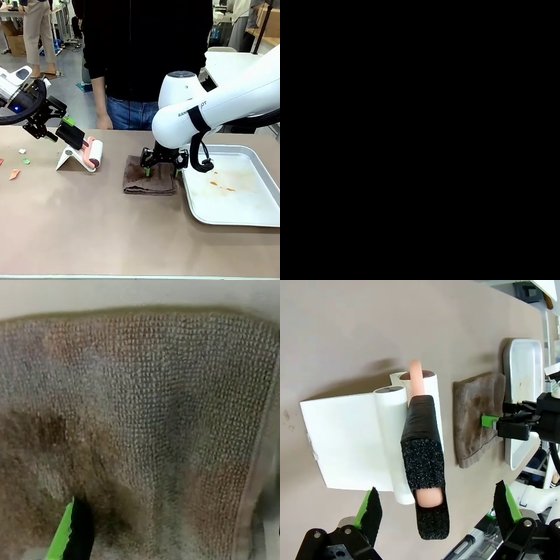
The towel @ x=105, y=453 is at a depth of 5.3 inches.
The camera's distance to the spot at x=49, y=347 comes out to 4.7 inches.
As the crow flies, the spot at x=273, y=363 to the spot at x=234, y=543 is 3.0 inches.
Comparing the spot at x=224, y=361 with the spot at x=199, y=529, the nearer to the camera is the spot at x=224, y=361.
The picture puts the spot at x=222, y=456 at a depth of 4.6 inches.
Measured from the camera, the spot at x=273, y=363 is 3.9 inches away.
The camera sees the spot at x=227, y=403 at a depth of 4.2 inches.
